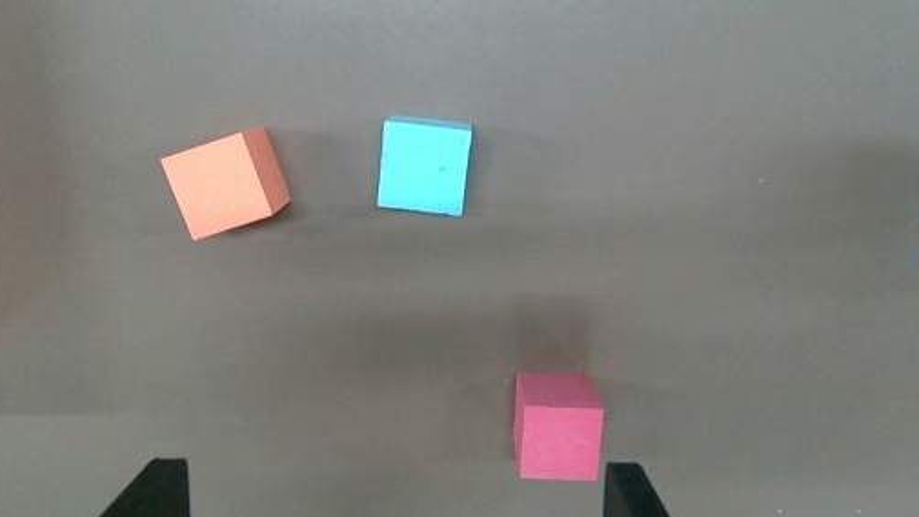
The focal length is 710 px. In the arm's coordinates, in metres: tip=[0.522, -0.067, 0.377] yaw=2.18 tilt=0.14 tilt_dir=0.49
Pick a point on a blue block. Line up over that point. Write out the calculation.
Blue block: pixel (424, 150)
Where the gripper would land: (436, 196)
Offset right in the picture ~ -0.007 m
Offset up in the picture ~ 0.032 m
Picture right, in the arm's axes = (cos(yaw), sin(yaw)) = (cos(2.18), sin(2.18)) = (-0.572, 0.820)
Picture up, in the arm's axes = (-sin(yaw), cos(yaw)) = (-0.820, -0.572)
Move = offset right * picture right + offset up * picture up = -0.007 * (-0.572, 0.820) + 0.032 * (-0.820, -0.572) = (-0.022, -0.024) m
Goal = tip + move = (0.522, -0.067) + (-0.022, -0.024) = (0.500, -0.091) m
Distance to move = sqrt((-0.022)**2 + (-0.024)**2) = 0.033 m
Already lined up (within 0.02 m)? 0.033 >= 0.02, so no
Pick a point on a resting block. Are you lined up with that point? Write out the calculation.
Resting block: pixel (226, 181)
Where the gripper would land: (436, 196)
Offset right in the picture ~ -0.142 m
Offset up in the picture ~ 0.015 m
Picture right, in the arm's axes = (cos(yaw), sin(yaw)) = (cos(2.18), sin(2.18)) = (-0.572, 0.820)
Picture up, in the arm's axes = (-sin(yaw), cos(yaw)) = (-0.820, -0.572)
Move = offset right * picture right + offset up * picture up = -0.142 * (-0.572, 0.820) + 0.015 * (-0.820, -0.572) = (0.069, -0.125) m
Goal = tip + move = (0.522, -0.067) + (0.069, -0.125) = (0.591, -0.192) m
Distance to move = sqrt(0.069**2 + (-0.125)**2) = 0.143 m
Lined up (within 0.02 m)? 0.143 >= 0.02, so no
